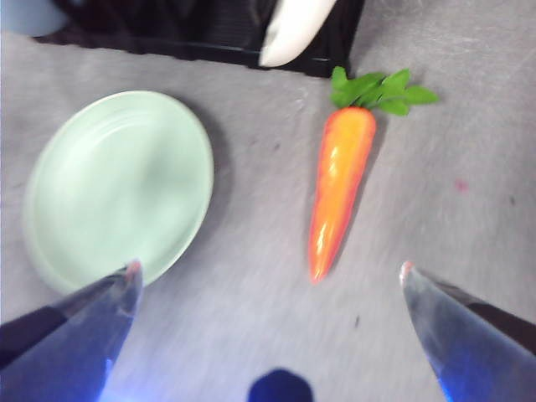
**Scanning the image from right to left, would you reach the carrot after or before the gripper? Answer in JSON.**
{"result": "before"}

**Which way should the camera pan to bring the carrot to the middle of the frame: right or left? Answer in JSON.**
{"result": "right"}

